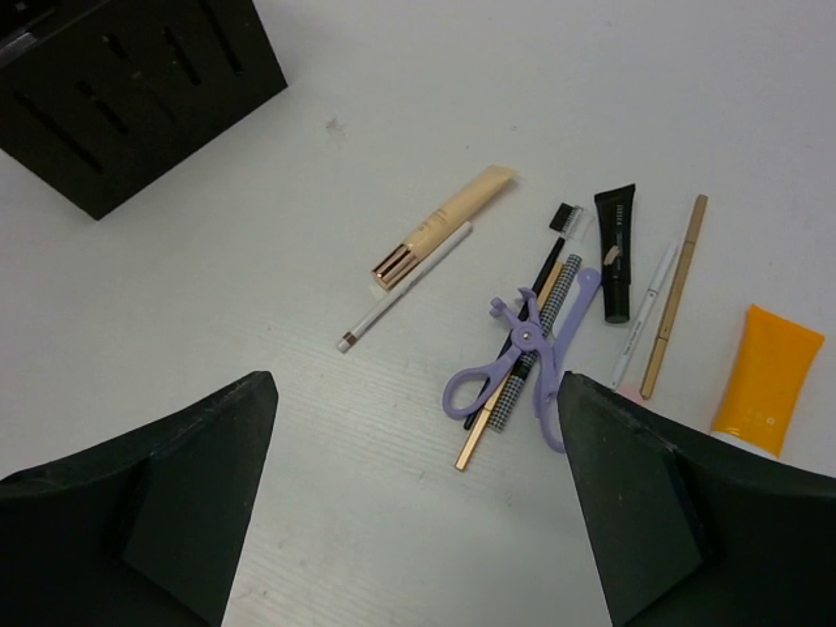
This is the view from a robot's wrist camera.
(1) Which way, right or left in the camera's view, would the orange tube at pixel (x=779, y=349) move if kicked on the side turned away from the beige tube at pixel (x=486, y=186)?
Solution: Left.
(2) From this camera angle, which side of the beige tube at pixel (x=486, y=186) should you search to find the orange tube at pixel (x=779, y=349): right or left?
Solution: Right.
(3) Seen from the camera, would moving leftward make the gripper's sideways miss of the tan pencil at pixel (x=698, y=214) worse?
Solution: Yes.
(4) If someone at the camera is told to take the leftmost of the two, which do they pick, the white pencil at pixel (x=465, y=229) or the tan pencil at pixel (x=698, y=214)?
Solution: The white pencil.
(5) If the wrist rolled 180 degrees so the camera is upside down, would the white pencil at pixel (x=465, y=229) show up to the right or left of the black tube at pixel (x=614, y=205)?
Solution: Right.
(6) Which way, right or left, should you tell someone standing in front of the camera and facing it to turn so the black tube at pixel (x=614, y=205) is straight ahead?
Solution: Left.
